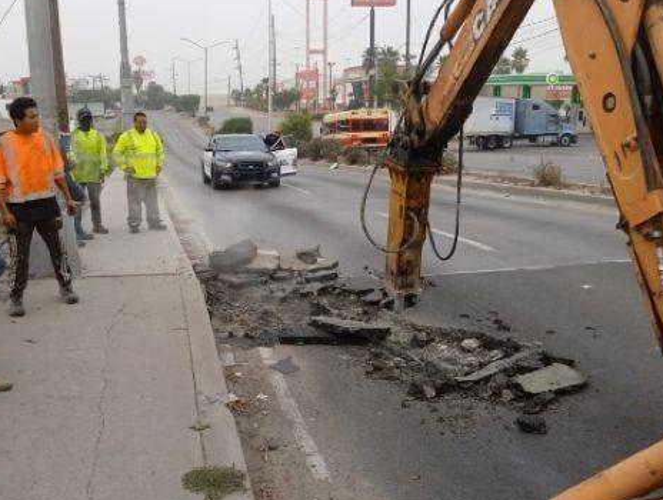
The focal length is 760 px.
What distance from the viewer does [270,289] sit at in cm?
815

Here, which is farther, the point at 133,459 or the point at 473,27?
the point at 473,27

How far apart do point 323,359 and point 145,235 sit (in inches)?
236

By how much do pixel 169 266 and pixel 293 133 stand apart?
3639 centimetres

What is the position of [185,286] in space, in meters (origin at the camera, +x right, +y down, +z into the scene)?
(-1.50, 0.37, 7.75)

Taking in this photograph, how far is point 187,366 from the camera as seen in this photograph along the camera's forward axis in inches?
210

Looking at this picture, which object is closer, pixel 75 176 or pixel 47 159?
pixel 47 159

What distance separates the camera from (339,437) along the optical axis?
460 cm

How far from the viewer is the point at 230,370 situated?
5.76 meters

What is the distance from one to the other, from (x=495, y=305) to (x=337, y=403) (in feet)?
9.35

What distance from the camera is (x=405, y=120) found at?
6289 mm

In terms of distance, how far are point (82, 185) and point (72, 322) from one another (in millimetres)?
5049

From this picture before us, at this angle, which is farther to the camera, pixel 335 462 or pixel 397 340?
pixel 397 340

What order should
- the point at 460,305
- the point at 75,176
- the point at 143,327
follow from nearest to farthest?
the point at 143,327
the point at 460,305
the point at 75,176

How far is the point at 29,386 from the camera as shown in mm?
4877

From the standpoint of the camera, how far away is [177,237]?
1156cm

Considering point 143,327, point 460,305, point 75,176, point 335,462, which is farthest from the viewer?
point 75,176

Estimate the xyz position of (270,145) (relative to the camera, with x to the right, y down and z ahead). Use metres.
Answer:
(-1.87, -3.24, 23.35)

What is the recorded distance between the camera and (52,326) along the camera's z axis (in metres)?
6.23

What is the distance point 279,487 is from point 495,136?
40.6m

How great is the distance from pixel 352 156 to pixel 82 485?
2956cm

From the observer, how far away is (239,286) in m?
8.27

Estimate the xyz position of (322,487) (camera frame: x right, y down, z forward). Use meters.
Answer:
(-0.05, 1.25, 3.97)
